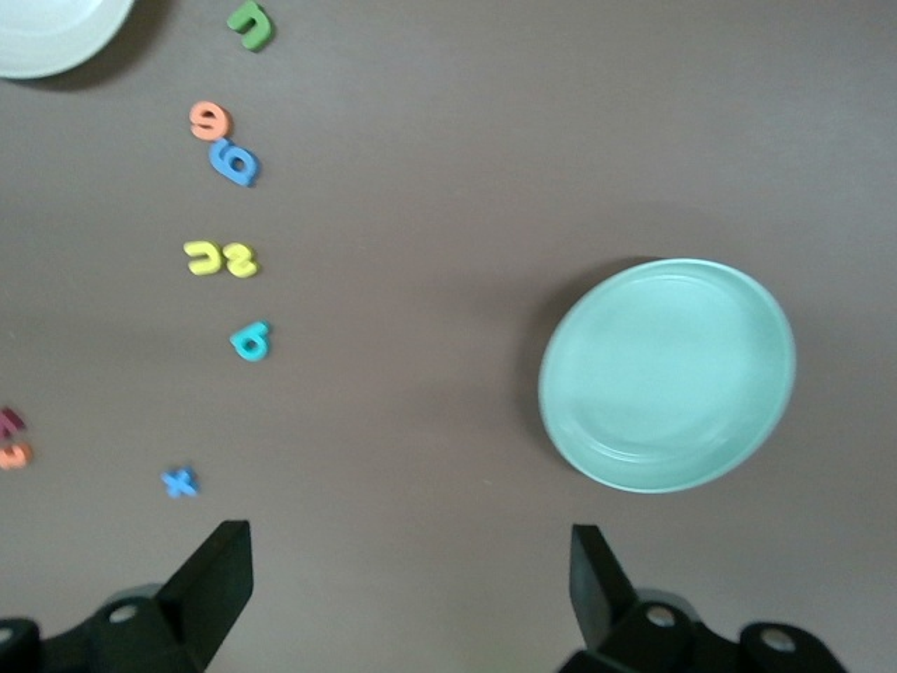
Is the green plate at (667, 373) located at the right of the gripper, in this picture? (yes/no)
Answer: Yes.
How far does the green plate at (667, 373) lie from the point of view of this shot?
Answer: ~44.6 cm.
